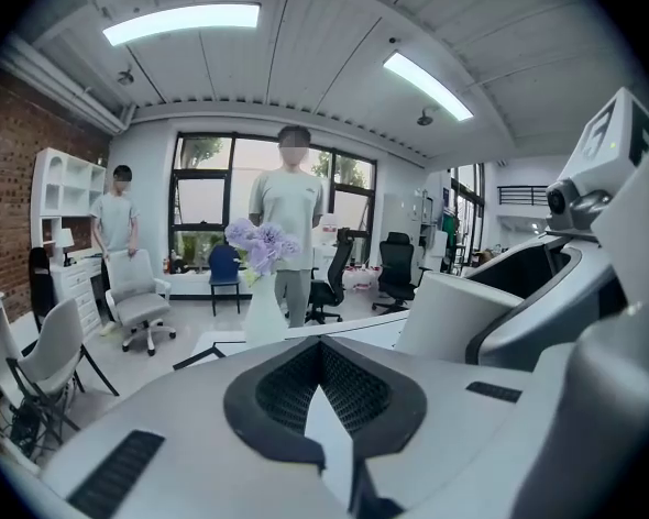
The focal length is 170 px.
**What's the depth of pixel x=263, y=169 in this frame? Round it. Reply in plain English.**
2.3 m, roughly.

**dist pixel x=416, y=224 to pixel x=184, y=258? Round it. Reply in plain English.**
Close to 3.9 m.

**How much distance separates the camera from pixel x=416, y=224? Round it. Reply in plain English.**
2.7 m or so.

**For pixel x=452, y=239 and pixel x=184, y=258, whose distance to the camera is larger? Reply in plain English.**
Pixel x=452, y=239 sits farther back.

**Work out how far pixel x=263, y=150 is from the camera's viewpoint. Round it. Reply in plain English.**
Close to 2.3 m.

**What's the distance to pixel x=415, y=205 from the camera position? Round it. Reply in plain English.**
Roughly 2.6 m from the viewpoint.

